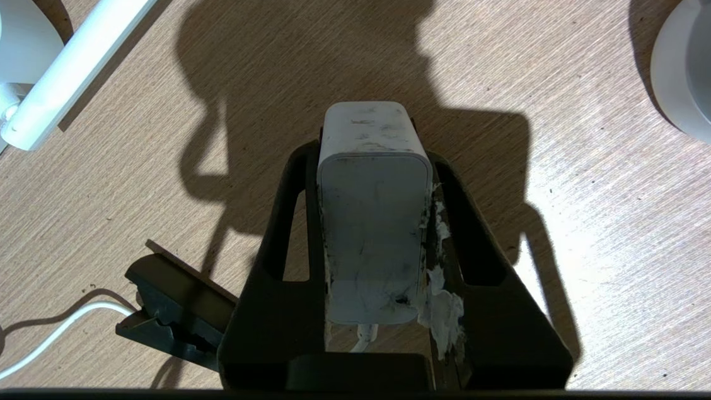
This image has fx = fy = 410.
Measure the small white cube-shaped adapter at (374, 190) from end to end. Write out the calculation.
Physical size ≈ 6.6 cm
Edge pixels: (374, 101), (374, 323)
Size in the image = 323 - 101 = 222 px
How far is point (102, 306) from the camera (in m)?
0.19
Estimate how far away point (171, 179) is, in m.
0.17
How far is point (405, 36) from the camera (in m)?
0.15
